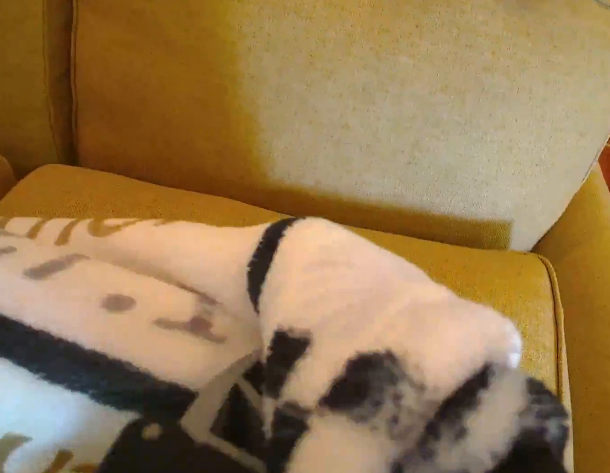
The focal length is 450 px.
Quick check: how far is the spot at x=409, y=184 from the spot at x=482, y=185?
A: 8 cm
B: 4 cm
A
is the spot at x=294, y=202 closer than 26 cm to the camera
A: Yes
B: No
B
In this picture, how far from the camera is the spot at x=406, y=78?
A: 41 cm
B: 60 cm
A
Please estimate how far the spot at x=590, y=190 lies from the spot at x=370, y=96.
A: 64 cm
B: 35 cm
B
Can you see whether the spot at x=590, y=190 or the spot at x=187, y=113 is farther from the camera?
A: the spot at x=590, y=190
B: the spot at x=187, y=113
A
